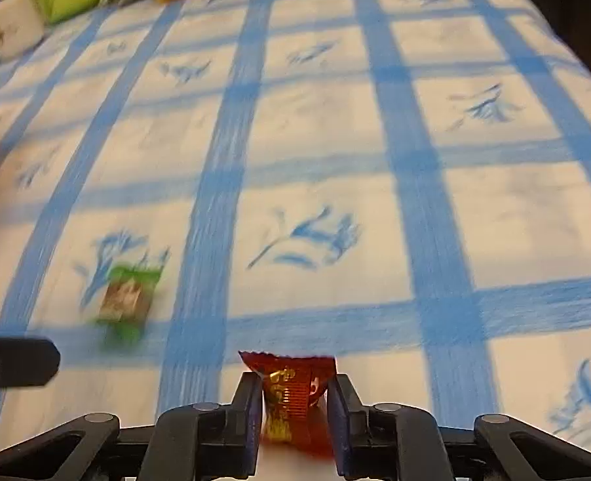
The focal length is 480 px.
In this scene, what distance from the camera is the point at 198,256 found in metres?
0.262

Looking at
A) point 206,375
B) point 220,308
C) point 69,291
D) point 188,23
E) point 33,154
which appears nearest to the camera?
point 206,375

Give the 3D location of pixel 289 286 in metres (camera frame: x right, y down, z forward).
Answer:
(-0.003, 0.022, 0.238)

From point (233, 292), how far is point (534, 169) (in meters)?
0.188

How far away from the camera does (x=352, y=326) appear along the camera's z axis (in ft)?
0.710

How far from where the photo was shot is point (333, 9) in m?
0.474

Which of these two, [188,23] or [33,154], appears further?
[188,23]

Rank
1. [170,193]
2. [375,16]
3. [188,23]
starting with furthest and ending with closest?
1. [188,23]
2. [375,16]
3. [170,193]

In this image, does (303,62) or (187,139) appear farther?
(303,62)

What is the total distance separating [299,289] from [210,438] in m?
0.150

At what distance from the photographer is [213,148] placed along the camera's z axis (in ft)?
1.079

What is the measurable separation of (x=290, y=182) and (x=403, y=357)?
0.433ft

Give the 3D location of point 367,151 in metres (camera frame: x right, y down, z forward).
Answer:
(0.044, -0.056, 0.300)

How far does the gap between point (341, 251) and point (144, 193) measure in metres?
0.140

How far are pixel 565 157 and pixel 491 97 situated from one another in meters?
0.079

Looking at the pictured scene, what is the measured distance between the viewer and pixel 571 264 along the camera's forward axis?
0.715 ft

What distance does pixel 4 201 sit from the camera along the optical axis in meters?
0.341

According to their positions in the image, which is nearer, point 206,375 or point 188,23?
point 206,375

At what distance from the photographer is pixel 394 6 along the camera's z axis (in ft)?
1.511

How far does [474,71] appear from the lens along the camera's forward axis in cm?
35.1

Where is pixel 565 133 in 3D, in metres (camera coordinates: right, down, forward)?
(0.179, -0.073, 0.285)

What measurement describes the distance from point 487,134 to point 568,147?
0.179ft

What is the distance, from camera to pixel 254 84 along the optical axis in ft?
1.257
